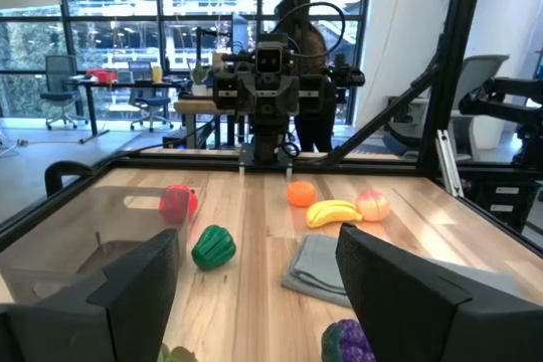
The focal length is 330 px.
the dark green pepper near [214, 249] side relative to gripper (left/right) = left
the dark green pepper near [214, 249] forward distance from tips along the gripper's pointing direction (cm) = 24.3
